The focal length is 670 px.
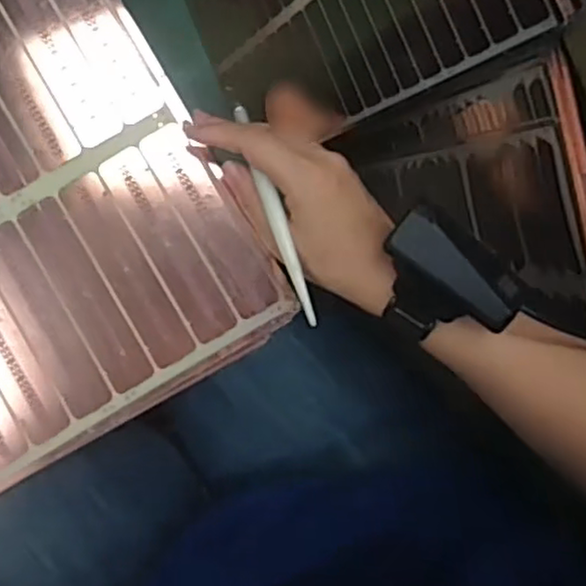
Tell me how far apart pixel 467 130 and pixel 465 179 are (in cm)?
5.3

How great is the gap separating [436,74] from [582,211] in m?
0.171

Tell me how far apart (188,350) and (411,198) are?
1.578 feet

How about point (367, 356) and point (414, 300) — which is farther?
point (367, 356)

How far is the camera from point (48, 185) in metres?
0.421

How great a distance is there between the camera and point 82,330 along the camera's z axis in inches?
17.30

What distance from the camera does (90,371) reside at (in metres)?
0.442

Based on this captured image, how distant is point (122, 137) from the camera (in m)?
0.427

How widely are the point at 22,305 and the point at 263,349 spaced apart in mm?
163

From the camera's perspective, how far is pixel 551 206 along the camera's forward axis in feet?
2.059

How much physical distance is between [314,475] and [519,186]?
34.1 centimetres

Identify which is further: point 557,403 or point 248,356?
point 248,356

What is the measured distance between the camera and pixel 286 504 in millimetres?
466

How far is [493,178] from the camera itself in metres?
0.691

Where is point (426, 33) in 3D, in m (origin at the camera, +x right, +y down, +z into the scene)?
(0.121, -0.241, 0.619)

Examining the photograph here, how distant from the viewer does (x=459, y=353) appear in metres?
0.390

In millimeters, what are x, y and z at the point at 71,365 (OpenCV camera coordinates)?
(-147, 46, 440)

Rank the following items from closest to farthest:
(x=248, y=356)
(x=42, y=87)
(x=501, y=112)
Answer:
(x=42, y=87), (x=248, y=356), (x=501, y=112)

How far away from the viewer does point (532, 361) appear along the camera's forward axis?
14.74 inches

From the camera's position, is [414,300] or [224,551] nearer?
[414,300]

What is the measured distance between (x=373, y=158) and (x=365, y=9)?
0.227 m

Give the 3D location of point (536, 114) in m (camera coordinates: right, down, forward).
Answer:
(0.207, -0.160, 0.611)

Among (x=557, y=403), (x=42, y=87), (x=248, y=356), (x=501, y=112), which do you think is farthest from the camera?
(x=501, y=112)
